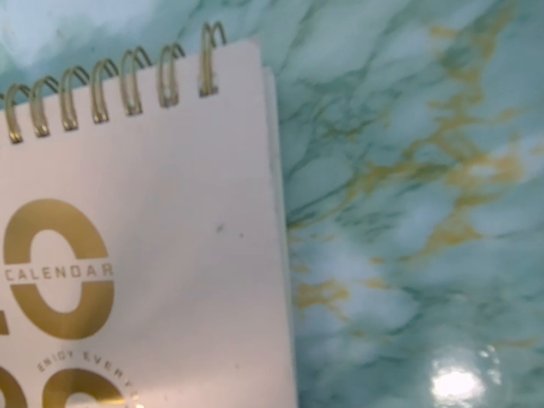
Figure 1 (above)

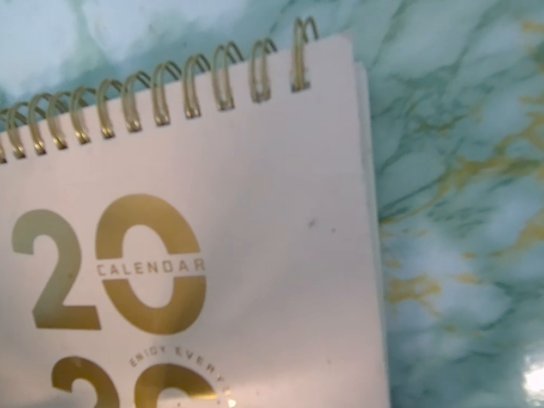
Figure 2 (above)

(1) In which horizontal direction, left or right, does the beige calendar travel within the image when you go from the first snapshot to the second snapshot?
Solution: Right
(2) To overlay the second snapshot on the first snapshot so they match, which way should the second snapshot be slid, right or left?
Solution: Left
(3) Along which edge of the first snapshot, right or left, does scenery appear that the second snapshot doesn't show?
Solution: Right
